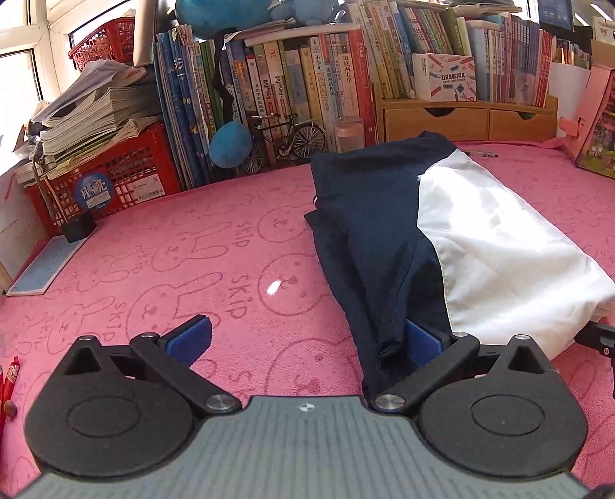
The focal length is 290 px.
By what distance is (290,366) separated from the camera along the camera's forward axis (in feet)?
0.598

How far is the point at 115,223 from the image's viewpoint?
428mm

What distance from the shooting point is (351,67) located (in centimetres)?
43.3

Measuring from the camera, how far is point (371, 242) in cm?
18.3

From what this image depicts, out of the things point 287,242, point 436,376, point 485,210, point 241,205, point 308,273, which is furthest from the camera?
point 241,205

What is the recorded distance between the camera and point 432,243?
0.171 metres

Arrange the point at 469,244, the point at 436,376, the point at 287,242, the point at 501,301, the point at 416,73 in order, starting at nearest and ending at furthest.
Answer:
the point at 436,376, the point at 501,301, the point at 469,244, the point at 287,242, the point at 416,73

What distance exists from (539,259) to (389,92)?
462 millimetres

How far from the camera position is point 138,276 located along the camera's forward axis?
291 millimetres

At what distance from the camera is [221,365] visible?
0.189 metres

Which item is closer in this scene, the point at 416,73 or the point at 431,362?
the point at 431,362

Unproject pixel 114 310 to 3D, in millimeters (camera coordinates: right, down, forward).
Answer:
(-202, 65, 248)

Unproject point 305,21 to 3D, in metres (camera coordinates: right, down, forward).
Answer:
(-0.002, -0.398, 0.385)

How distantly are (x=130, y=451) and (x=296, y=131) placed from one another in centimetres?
50.5

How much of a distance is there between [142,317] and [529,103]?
0.830 metres

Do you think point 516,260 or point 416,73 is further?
point 416,73

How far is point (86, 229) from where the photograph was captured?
409mm

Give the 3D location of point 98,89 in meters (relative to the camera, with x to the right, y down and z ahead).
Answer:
(-0.334, -0.257, 0.317)

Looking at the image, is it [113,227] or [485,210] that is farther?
[113,227]

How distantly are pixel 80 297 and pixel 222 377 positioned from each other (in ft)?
0.804

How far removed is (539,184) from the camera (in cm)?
33.3

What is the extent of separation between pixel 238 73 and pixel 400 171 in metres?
0.338

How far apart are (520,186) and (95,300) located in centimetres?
59.0
